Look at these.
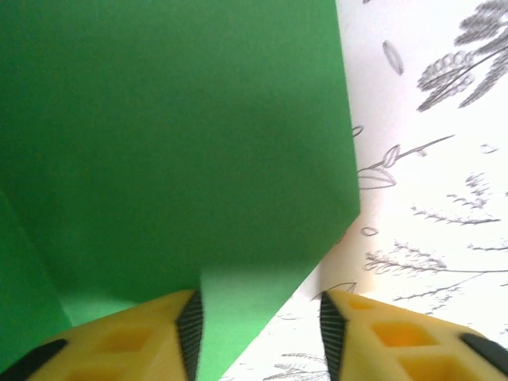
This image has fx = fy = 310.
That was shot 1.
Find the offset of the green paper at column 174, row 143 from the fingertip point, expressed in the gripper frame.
left: 0.9 inches, up: 1.9 inches and forward: 0.4 inches

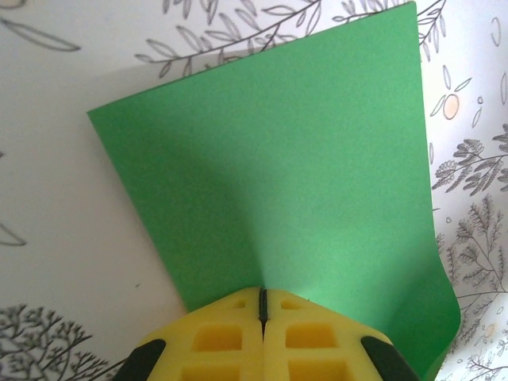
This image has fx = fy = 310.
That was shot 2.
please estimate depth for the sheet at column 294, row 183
3.5 inches

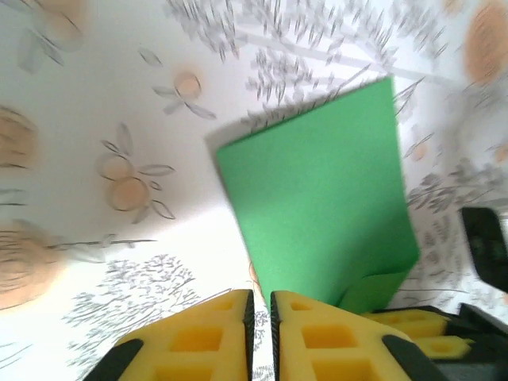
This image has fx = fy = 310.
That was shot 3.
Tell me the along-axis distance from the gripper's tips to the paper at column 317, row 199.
2.3 inches

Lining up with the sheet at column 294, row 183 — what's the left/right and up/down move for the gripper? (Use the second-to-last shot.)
right: 0.3 inches and up: 1.4 inches

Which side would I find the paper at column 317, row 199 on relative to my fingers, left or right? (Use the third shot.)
right

